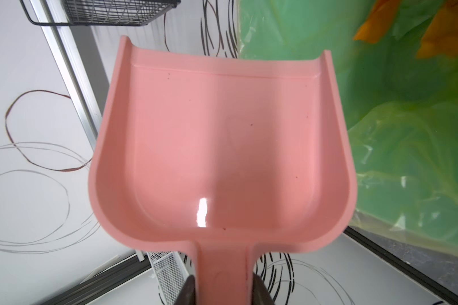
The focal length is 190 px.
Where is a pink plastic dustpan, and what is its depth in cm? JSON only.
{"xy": [220, 142], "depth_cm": 13.2}
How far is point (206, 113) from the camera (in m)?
0.135
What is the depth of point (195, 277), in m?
0.076
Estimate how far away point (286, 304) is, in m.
0.384
